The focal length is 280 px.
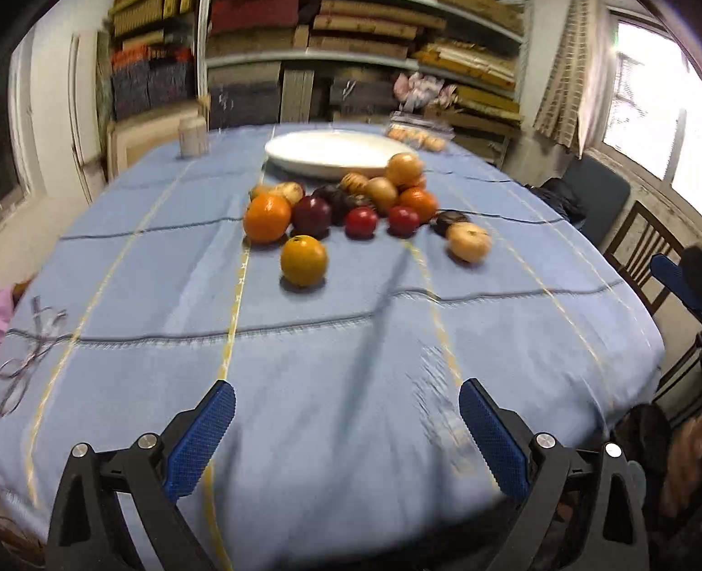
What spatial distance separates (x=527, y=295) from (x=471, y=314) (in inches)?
3.37

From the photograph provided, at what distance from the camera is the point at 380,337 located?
17.3 cm

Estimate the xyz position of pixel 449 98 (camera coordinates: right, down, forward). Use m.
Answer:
(0.557, -1.068, 1.261)

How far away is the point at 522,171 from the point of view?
151.8 cm

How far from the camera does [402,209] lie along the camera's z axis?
0.926 feet

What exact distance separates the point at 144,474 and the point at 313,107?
70.39 inches

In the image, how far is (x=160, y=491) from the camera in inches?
1.60

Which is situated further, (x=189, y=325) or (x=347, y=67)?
(x=347, y=67)

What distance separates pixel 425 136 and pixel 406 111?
878mm

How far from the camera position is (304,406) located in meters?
0.142

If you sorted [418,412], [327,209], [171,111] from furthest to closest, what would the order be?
[171,111], [327,209], [418,412]

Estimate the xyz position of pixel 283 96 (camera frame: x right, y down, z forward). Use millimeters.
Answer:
(-358, -1024, 1227)

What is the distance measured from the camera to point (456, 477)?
0.377ft

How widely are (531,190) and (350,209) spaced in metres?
1.191

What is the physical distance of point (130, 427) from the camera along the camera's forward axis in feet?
0.366

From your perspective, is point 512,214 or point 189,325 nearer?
point 189,325

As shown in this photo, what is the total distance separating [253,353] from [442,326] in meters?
0.133

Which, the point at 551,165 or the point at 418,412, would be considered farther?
the point at 551,165

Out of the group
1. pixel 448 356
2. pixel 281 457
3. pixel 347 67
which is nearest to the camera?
pixel 281 457

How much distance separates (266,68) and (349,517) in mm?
1656

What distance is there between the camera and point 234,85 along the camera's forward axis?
110.2cm

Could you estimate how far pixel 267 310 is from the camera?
197mm

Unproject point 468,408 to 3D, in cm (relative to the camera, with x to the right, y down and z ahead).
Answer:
(4.9, 5.0, 10.0)
